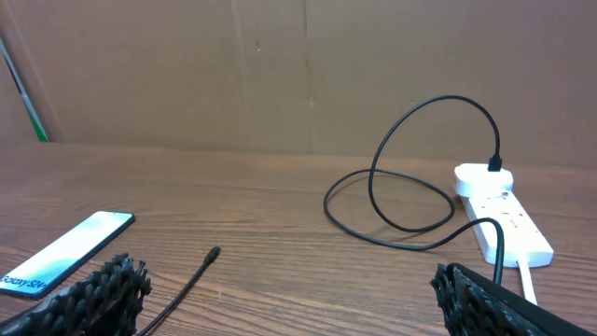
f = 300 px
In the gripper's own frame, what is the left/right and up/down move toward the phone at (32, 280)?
31.0 centimeters left / 19.6 centimeters down.
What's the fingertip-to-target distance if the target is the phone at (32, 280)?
About 41.3 centimeters.
